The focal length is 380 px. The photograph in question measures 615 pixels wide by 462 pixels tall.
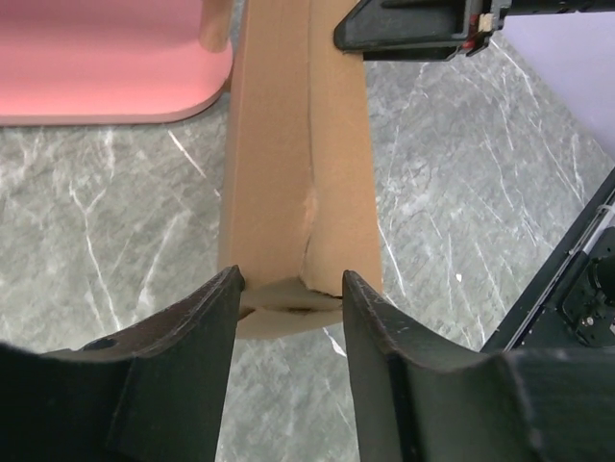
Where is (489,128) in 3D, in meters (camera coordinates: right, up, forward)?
(0.272, 0.156, 0.554)

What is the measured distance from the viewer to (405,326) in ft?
0.29

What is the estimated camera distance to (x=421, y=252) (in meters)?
0.44

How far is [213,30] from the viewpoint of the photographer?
0.38 m

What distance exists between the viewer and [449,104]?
544mm

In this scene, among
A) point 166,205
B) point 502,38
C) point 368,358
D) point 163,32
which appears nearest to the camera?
point 368,358

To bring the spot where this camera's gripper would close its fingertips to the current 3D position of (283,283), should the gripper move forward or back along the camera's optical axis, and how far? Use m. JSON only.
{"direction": "forward", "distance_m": 0.026}

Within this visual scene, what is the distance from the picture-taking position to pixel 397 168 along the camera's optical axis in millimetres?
469

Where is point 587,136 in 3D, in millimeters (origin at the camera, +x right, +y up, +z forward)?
(481, 166, 635)

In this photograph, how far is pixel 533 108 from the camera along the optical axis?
24.02 inches

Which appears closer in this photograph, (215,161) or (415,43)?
(415,43)

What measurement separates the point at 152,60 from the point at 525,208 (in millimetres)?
503

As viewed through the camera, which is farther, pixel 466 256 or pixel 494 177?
pixel 494 177

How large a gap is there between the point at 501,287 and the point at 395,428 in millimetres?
457

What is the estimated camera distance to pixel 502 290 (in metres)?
0.46

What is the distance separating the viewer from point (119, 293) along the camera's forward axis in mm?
321

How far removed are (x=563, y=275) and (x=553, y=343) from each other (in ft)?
0.33

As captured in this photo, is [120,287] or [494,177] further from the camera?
[494,177]

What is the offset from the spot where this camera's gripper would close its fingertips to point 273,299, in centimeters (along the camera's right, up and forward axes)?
(-1.0, -1.5, 3.7)

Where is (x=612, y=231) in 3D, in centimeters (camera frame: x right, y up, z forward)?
(46.1, 0.3, 55.9)

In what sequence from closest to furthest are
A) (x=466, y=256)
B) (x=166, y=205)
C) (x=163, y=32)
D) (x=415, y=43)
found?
(x=415, y=43)
(x=166, y=205)
(x=163, y=32)
(x=466, y=256)

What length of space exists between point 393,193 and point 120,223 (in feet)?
0.98

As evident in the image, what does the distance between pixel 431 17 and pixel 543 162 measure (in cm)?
45.1

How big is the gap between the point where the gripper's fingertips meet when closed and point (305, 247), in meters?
0.04

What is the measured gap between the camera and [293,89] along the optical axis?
21.2 centimetres

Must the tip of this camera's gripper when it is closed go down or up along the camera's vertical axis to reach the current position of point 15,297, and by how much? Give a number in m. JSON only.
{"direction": "down", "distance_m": 0.034}

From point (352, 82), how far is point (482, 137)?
1.252 ft
